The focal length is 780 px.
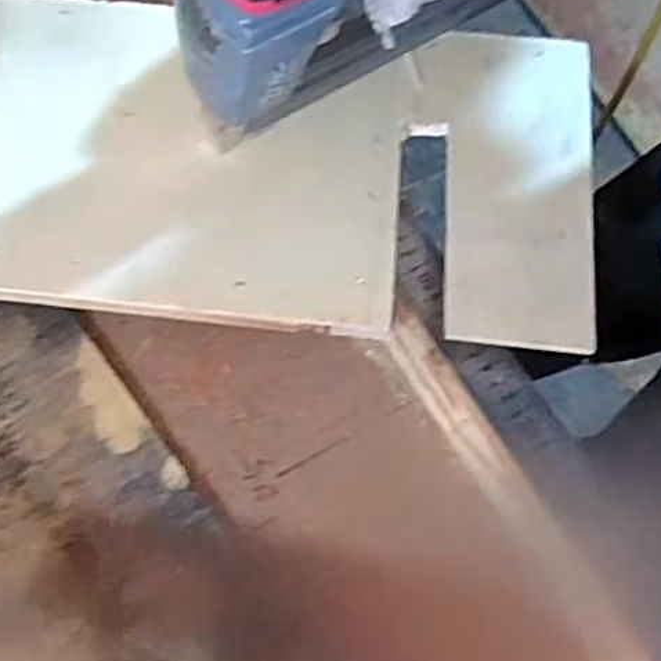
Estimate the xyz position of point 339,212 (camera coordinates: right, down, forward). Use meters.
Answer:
(0.003, -0.069, 0.451)

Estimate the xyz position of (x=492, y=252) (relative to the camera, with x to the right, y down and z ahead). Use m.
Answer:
(0.088, -0.045, 0.448)

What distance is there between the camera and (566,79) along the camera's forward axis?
0.482 metres

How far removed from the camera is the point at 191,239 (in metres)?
0.437

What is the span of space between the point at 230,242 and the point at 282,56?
129 millimetres

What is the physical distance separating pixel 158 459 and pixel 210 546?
58mm

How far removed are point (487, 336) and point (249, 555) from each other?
0.180 metres

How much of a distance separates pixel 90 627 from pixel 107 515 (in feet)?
0.191

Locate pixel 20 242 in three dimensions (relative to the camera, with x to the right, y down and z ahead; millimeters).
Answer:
(-178, -50, 426)

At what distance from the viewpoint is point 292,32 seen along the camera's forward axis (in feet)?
1.047

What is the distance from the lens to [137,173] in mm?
442

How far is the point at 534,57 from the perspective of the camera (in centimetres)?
48.7

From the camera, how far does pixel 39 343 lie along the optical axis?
451 mm

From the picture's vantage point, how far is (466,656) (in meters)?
0.439

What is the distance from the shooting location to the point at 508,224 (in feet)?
1.484

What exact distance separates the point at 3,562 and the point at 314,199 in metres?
0.264

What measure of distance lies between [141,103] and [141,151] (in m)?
0.030

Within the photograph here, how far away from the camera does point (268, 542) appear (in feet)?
1.455
